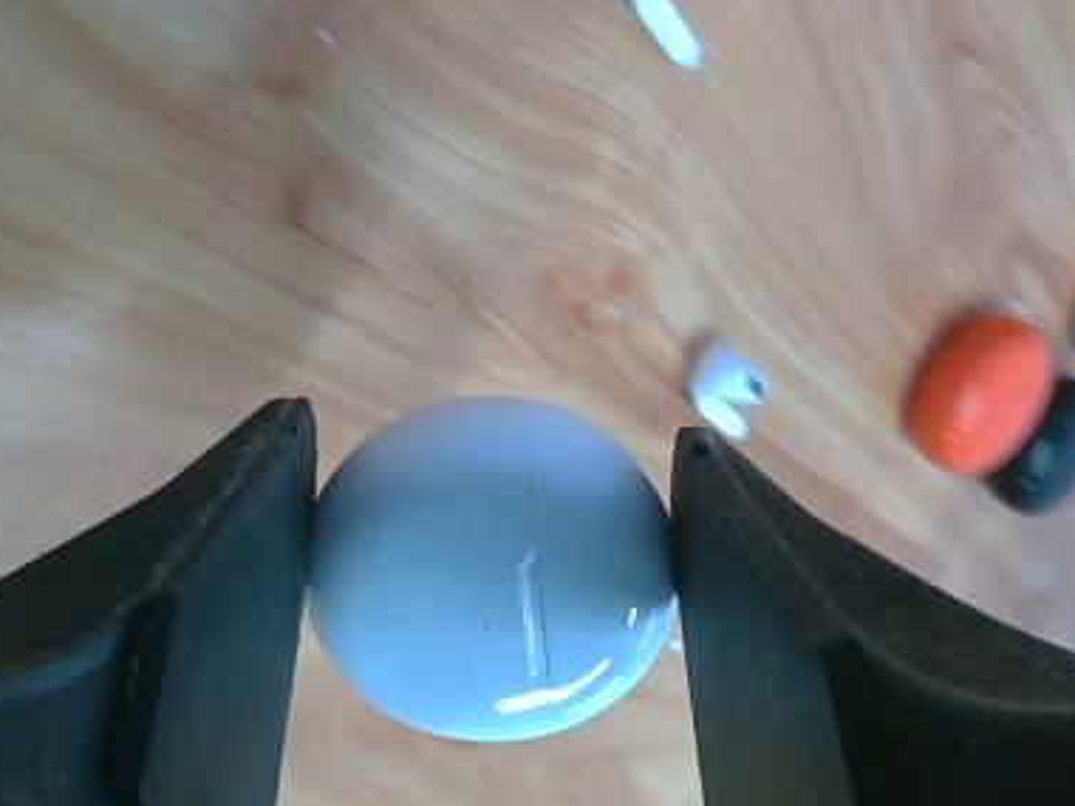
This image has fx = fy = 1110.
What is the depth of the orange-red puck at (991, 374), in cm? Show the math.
True span ≈ 4.6 cm
Endpoints: (938, 461), (1025, 322)
Apparent span = sqrt((1025 - 938)^2 + (461 - 322)^2) = 164 px
Distance from the camera = focal length * true span / apparent span = 1110 * 4.6 / 164 = 31.1 cm
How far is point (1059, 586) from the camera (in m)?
0.473
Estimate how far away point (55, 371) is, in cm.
16.5
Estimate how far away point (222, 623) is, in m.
0.091
